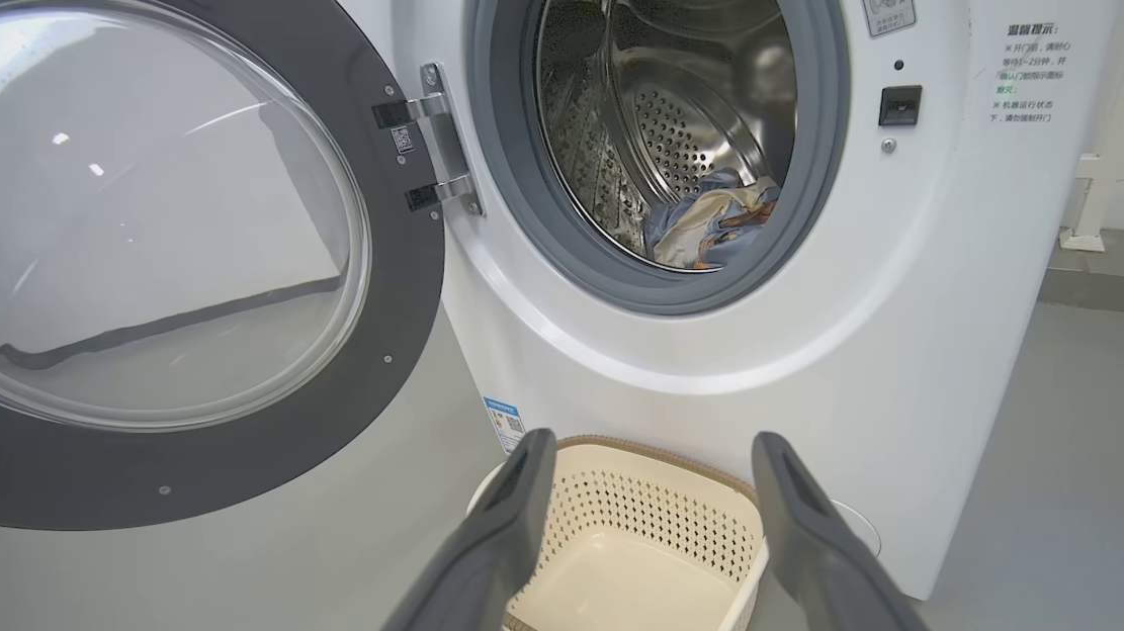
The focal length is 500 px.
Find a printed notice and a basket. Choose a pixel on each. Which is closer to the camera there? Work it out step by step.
Printed notice: at (1036, 52), depth ≈ 23.2 cm
Basket: at (631, 608), depth ≈ 54.1 cm
Compare the depths: 23.2 < 54.1
Closer to the camera: printed notice
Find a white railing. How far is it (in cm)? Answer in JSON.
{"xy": [1108, 165], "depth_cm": 83.4}
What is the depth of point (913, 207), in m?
0.312
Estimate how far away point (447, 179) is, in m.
0.481
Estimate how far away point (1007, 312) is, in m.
0.302
